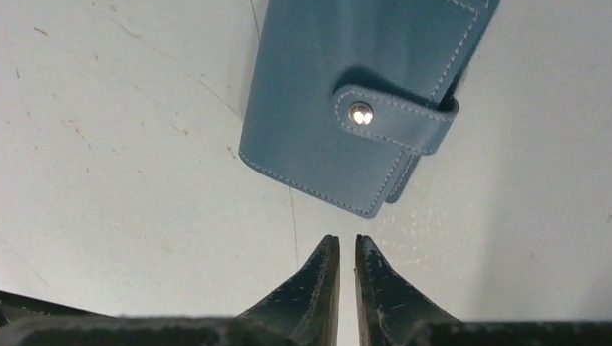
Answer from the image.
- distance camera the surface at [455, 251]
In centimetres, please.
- 21.3 cm
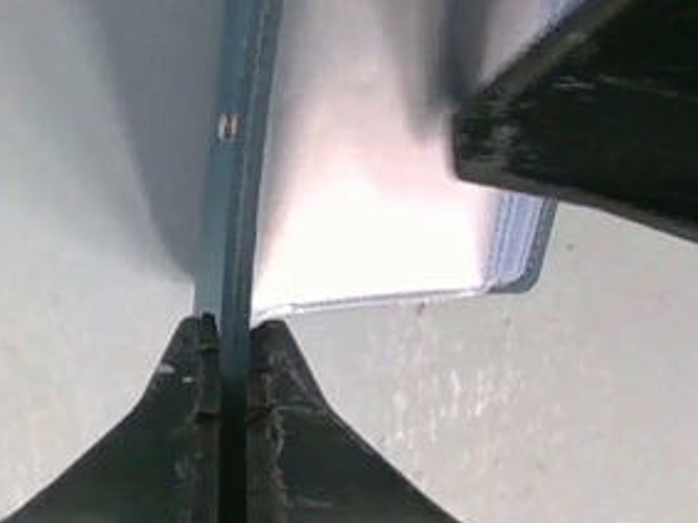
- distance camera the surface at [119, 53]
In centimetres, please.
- 17.6 cm
